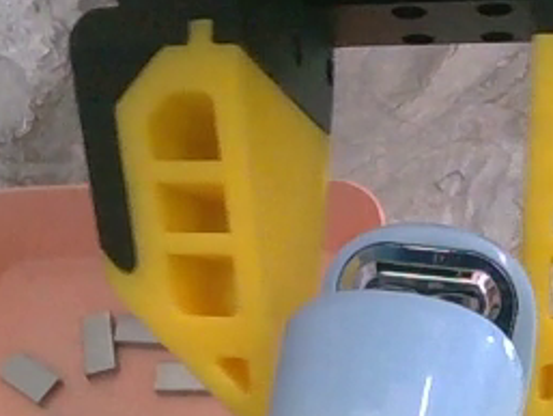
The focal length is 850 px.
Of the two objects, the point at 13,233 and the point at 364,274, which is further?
the point at 13,233

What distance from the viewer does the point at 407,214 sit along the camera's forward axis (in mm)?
370

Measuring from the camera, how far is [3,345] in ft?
1.190

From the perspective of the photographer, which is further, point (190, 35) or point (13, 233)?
point (13, 233)

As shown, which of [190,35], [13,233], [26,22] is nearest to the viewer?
[190,35]

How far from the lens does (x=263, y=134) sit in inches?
5.10

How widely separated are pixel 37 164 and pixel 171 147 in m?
0.308

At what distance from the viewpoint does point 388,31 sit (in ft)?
0.529

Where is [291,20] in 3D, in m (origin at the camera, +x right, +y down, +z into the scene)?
(0.003, -0.032, 0.145)

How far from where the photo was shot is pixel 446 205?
14.59 inches

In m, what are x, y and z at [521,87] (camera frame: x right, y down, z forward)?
(0.120, -0.059, 0.404)

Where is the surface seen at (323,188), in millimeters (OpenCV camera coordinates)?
(9, -4, 164)

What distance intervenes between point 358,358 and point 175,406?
0.269 metres

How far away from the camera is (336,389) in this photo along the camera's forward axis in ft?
0.252

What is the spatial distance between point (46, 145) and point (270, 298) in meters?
0.322

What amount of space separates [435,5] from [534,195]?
51 millimetres

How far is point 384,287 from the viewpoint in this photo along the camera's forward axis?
9.2 cm

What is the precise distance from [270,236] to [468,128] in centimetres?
28.1

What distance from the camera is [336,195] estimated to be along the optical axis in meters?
0.337

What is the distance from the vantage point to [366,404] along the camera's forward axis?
0.246ft

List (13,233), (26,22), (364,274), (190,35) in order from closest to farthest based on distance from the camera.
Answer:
1. (364,274)
2. (190,35)
3. (13,233)
4. (26,22)
